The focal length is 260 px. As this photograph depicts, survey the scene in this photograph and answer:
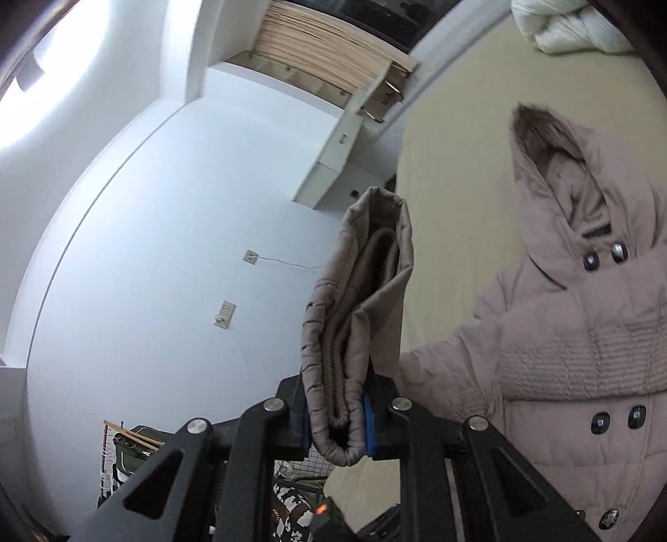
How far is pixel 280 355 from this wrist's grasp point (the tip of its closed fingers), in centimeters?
152.0

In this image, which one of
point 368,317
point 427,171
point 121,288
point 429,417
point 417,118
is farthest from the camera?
point 121,288

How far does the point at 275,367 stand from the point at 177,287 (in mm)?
803

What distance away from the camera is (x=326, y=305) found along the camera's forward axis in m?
0.090

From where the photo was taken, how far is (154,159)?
4.805ft

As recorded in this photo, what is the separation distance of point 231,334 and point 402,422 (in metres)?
1.564

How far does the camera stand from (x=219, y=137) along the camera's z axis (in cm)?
178.2

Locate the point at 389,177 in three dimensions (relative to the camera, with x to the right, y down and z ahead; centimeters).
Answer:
(56.7, -114.1, 242.0)

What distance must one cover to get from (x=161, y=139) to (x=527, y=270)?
2457 mm

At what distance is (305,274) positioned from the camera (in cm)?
178.0

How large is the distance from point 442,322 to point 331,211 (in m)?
1.747

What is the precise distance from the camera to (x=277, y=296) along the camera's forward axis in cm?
165.3

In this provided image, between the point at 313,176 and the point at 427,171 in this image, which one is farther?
the point at 313,176

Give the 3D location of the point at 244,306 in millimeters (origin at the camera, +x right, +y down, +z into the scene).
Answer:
(-567, 112, 1549)

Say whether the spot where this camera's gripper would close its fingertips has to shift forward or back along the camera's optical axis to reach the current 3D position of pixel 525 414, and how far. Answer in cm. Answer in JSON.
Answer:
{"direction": "forward", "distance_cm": 9.5}

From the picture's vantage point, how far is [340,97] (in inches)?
85.53

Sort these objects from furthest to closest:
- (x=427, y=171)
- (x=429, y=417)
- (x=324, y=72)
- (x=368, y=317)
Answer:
(x=324, y=72) > (x=427, y=171) > (x=368, y=317) > (x=429, y=417)

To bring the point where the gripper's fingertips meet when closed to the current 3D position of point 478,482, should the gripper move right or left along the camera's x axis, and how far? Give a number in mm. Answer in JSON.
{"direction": "right", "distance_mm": 34}

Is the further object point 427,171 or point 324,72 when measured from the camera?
point 324,72

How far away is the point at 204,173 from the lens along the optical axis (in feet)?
5.383

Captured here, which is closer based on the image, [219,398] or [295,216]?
[219,398]

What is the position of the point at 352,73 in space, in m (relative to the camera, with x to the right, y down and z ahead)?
(0.201, -2.304, 2.016)

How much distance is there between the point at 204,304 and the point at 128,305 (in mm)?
526

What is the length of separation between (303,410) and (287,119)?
2560 mm

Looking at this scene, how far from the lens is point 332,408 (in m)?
0.076

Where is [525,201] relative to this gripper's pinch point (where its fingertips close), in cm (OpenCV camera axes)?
(30.9, -17.7, 18.1)

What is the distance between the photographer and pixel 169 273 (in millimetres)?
1377
